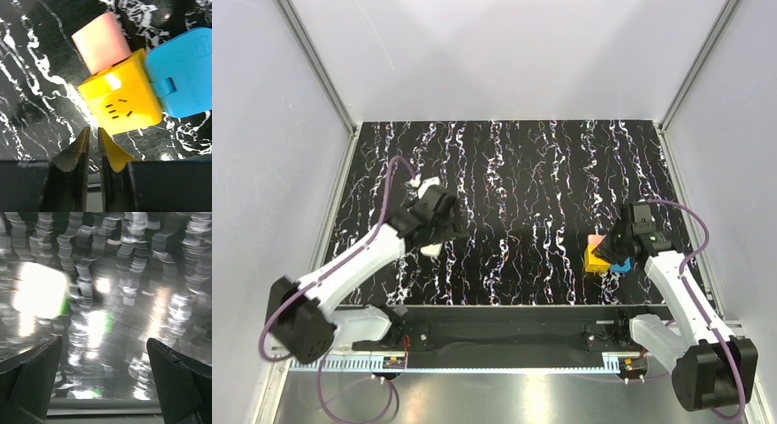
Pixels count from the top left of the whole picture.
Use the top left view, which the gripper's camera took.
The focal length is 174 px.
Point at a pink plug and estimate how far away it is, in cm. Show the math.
Location: (100, 42)
Edges: (90, 22), (112, 64)
Span in pixels = √((112 - 90)² + (64 - 22)²) = 47 px
True span ≈ 4.1 cm
Depth = focal length · true span / span in pixels = 174 · 4.1 / 47 = 15.2 cm
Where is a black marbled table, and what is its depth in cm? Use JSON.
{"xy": [5, 66], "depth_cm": 26.9}
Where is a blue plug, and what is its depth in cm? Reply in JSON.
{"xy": [191, 73], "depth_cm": 13.4}
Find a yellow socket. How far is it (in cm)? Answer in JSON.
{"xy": [122, 106], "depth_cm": 15.3}
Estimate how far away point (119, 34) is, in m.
0.152
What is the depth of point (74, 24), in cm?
19.5
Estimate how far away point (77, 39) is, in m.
0.162
